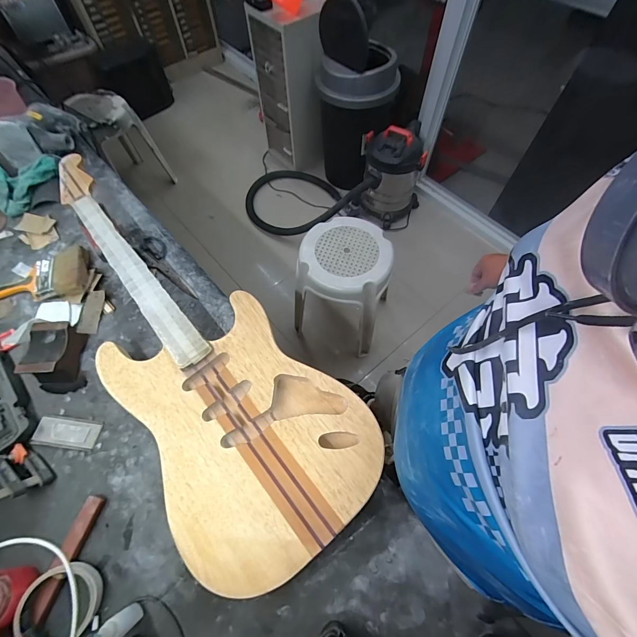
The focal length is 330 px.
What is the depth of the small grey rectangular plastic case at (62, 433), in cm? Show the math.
Edge pixels: (36, 428), (98, 437)
Actual span ≈ 10.4 cm
Span in the image = √((98 - 36)² + (437 - 428)²) = 63 px
Depth = focal length · actual span / span in the image = 330 · 10.4 / 63 = 54.5 cm
